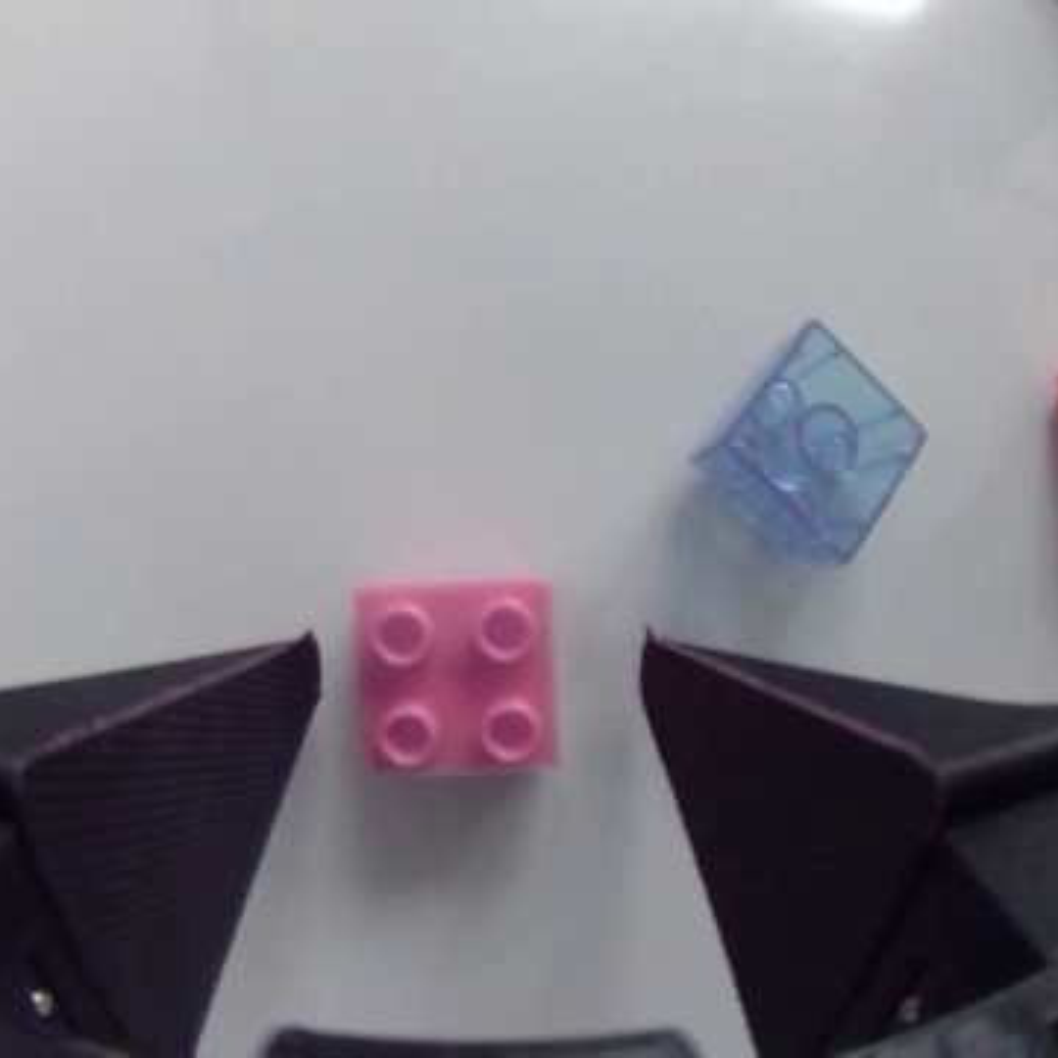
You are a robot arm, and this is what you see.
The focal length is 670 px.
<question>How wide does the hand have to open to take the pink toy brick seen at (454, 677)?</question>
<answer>0.030m</answer>
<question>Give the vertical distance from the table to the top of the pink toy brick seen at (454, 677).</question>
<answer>0.022m</answer>
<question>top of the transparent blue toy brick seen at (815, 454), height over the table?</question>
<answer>0.022m</answer>
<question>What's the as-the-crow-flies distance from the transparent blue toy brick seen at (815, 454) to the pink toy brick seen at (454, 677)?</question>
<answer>0.071m</answer>
